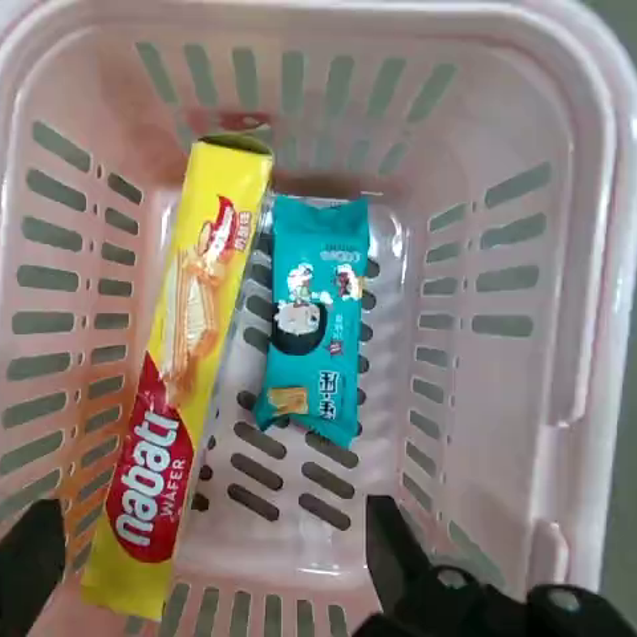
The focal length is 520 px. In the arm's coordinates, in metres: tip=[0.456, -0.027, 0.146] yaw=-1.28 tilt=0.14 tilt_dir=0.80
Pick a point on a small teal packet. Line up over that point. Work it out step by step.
Small teal packet: pixel (316, 315)
Going straight down, the gripper lands at: (250, 416)
Error right in the image ≈ 0.036 m
Error up in the image ≈ 0.058 m
Image right, in the arm's axes = (cos(yaw), sin(yaw)) = (cos(-1.28), sin(-1.28)) = (0.287, -0.958)
Image up, in the arm's axes = (-sin(yaw), cos(yaw)) = (0.958, 0.287)
Move = error right · image right + error up · image up = 0.036 · (0.287, -0.958) + 0.058 · (0.958, 0.287) = (0.066, -0.018) m
New position = tip + move = (0.456, -0.027) + (0.066, -0.018) = (0.522, -0.045) m
Length of the move = √(0.066² + (-0.018)²) = 0.068 m
Lined up to begin with (within 0.02 m)? 0.068 ≥ 0.02, so no
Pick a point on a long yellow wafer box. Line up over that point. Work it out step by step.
Long yellow wafer box: pixel (185, 358)
Going straight down, the gripper lands at: (250, 416)
Error right in the image ≈ -0.019 m
Error up in the image ≈ 0.040 m
Image right, in the arm's axes = (cos(yaw), sin(yaw)) = (cos(-1.28), sin(-1.28)) = (0.287, -0.958)
Image up, in the arm's axes = (-sin(yaw), cos(yaw)) = (0.958, 0.287)
Move = error right · image right + error up · image up = -0.019 · (0.287, -0.958) + 0.040 · (0.958, 0.287) = (0.033, 0.030) m
New position = tip + move = (0.456, -0.027) + (0.033, 0.030) = (0.489, 0.003) m
Length of the move = √(0.033² + 0.030²) = 0.045 m
Lined up to begin with (within 0.02 m)? 0.045 ≥ 0.02, so no
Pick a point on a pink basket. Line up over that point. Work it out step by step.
Pink basket: pixel (597, 173)
Going straight down, the gripper lands at: (250, 416)
Error right in the image ≈ 0.107 m
Error up in the image ≈ 0.095 m
Image right, in the arm's axes = (cos(yaw), sin(yaw)) = (cos(-1.28), sin(-1.28)) = (0.287, -0.958)
Image up, in the arm's axes = (-sin(yaw), cos(yaw)) = (0.958, 0.287)
Move = error right · image right + error up · image up = 0.107 · (0.287, -0.958) + 0.095 · (0.958, 0.287) = (0.122, -0.075) m
New position = tip + move = (0.456, -0.027) + (0.122, -0.075) = (0.578, -0.102) m
Length of the move = √(0.122² + (-0.075)²) = 0.143 m
Lined up to begin with (within 0.02 m)? 0.143 ≥ 0.02, so no
